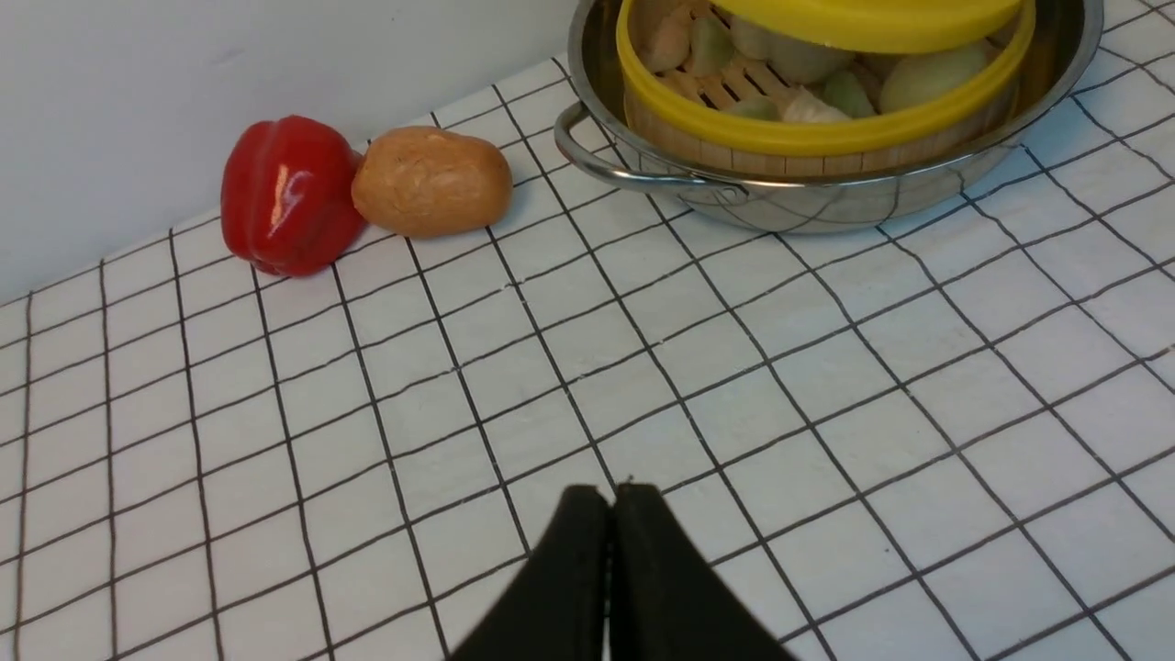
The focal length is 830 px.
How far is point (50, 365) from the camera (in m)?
0.490
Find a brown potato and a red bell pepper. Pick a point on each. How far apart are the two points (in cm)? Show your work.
Brown potato: at (430, 182), depth ≈ 45.7 cm
Red bell pepper: at (285, 193), depth ≈ 46.2 cm
Offset across the image ≈ 8.2 cm
Depth offset = 46.2 - 45.7 = 0.5 cm
Distance = √(offset across the image² + depth offset²) = √(8.2² + 0.5²) = 8.2 cm
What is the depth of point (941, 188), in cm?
40.9
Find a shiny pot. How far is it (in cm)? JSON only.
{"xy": [826, 196], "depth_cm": 39.7}
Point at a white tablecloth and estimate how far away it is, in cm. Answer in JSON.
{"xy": [733, 368], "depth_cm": 41.0}
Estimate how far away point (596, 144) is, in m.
0.526
